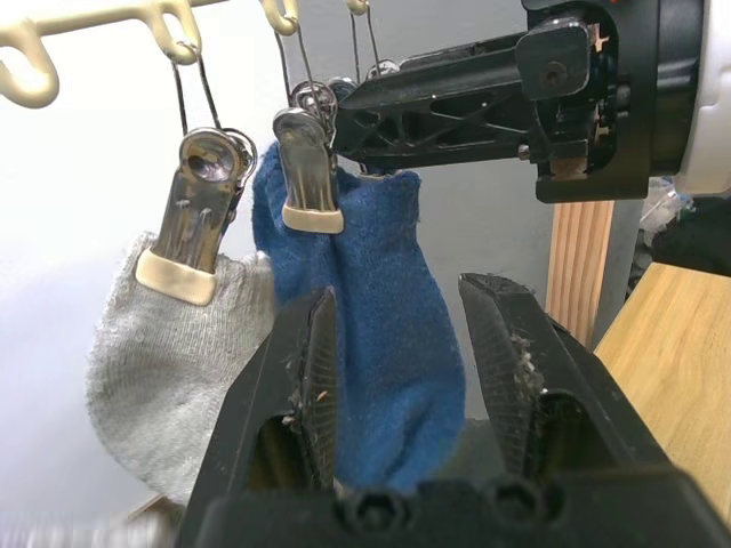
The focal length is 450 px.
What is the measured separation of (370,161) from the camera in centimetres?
13.5

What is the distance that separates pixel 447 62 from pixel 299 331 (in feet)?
0.270

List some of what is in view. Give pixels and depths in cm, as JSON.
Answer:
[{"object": "hanging blue sock", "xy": [383, 309], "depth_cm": 14.9}]

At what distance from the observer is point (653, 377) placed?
0.314 metres

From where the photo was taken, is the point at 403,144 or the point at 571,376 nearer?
the point at 571,376

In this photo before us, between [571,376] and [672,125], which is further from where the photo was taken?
[672,125]

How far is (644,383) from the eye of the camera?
31.0 centimetres

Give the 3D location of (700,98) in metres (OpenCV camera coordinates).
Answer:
(0.072, -0.037, 0.097)

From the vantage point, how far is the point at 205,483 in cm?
6.2

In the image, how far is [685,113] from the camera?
3.96 inches

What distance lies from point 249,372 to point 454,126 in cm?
8.5

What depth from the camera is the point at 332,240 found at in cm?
14.0

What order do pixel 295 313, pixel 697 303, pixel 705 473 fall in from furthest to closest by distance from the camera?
pixel 697 303, pixel 705 473, pixel 295 313

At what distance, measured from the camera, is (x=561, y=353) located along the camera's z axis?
0.237ft

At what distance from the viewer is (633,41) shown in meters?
0.097

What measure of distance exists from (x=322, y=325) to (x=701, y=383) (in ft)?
1.074

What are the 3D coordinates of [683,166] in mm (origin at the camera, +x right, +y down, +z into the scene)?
(76, -25, 108)
